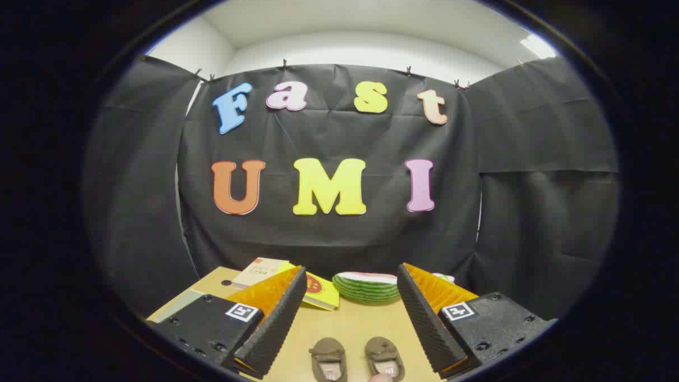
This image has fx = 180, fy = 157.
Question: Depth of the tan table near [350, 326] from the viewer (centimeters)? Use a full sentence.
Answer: The estimated depth of the tan table near [350, 326] from the camera is 44.2 cm.

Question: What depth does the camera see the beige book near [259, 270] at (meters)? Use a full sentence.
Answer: From where the picture was taken, the beige book near [259, 270] is about 0.631 m away.

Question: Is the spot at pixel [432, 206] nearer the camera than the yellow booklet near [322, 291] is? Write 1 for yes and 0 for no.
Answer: 0

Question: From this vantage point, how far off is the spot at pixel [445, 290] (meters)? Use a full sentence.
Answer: From the viewpoint of this photo, the spot at pixel [445, 290] is 0.086 m away.

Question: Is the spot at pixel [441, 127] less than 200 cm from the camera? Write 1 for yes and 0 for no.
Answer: 1

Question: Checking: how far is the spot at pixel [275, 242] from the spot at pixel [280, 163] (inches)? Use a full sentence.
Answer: The segment joining the spot at pixel [275, 242] and the spot at pixel [280, 163] has a length of 17.7 in.

